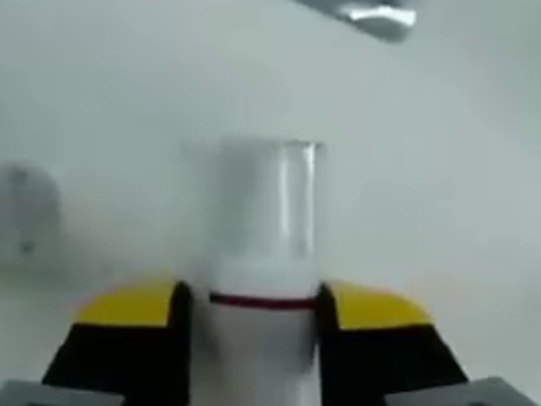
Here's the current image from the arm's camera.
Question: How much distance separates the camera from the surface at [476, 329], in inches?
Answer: 5.5

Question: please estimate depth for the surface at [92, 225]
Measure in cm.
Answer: 13.2

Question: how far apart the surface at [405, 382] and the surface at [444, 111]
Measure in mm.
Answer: 92

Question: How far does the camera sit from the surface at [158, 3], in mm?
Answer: 128

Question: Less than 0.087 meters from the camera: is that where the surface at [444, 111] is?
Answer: no

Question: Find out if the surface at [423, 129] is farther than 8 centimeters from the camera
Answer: yes

